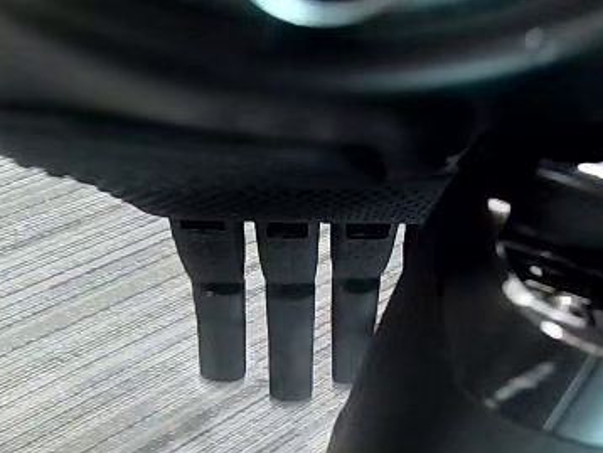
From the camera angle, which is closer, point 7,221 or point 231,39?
point 231,39

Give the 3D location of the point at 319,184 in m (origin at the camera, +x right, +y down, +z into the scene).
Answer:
(0.002, -0.005, 0.069)

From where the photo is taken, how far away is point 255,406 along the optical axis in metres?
0.56

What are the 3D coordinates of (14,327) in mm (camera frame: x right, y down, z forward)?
(-298, 107, 543)

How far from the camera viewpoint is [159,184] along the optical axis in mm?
73

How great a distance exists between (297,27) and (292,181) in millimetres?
21

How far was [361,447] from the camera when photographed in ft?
0.21

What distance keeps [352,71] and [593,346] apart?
1.38 inches

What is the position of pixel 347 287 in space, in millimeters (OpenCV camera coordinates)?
(13, 17, 140)

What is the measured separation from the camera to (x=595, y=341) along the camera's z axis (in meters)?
0.05

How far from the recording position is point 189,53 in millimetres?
53

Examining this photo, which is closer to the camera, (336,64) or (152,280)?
(336,64)

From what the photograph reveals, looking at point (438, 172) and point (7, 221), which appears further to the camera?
point (7, 221)

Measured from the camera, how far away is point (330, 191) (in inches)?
2.86

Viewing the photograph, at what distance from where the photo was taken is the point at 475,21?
0.163 ft

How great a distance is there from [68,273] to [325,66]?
587mm

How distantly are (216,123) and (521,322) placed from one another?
0.04 m

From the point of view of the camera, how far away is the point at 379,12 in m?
0.05

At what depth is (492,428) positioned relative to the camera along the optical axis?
0.162 ft

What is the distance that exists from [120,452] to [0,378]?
0.14 metres

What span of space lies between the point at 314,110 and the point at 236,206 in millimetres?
28
